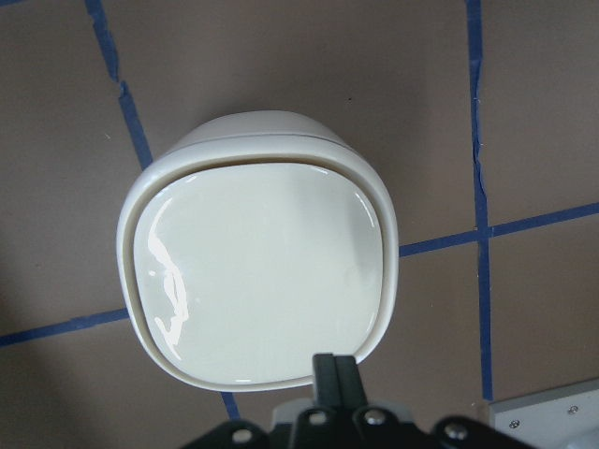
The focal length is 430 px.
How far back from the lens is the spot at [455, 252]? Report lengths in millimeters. 360 mm.
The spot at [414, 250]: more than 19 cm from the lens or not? Yep.
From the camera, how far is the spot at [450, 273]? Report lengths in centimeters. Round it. 37 cm.
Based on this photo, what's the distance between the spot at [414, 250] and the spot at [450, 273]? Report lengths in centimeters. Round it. 4 cm.
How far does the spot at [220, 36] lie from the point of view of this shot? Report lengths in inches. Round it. 11 in.
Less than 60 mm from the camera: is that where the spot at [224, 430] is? Nope.
